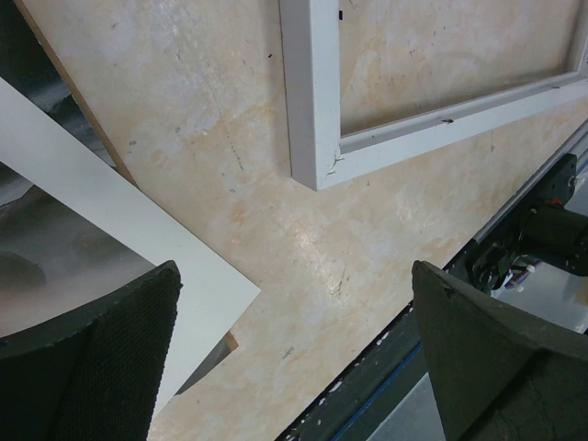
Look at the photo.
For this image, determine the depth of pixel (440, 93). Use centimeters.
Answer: 29.6 cm
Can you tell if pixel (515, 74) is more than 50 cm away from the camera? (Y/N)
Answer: N
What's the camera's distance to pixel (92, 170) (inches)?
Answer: 6.9 in
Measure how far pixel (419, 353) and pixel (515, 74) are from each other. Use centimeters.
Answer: 28.9 cm
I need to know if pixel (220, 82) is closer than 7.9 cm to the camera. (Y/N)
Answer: N
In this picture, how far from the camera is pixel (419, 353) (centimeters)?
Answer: 42.6 cm
